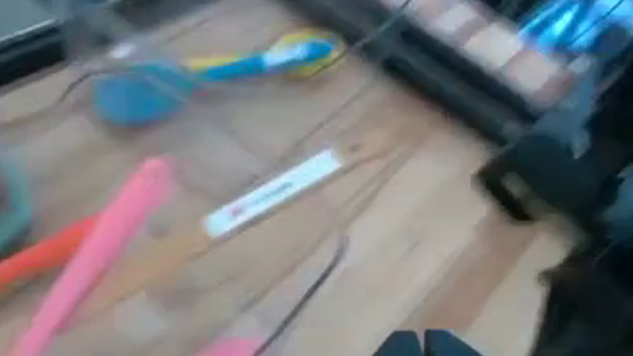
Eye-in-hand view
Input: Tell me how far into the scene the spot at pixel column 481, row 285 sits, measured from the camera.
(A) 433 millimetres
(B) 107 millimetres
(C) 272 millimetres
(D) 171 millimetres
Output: A
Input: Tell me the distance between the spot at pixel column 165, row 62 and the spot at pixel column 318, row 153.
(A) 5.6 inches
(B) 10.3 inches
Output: A
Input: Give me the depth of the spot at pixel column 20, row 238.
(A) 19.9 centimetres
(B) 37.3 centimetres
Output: B
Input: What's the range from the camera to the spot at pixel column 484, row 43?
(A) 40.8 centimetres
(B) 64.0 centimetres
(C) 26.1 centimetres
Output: B
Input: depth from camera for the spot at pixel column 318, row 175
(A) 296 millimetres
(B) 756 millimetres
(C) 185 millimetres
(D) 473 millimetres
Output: D
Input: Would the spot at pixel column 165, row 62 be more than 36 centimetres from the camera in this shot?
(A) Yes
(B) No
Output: A
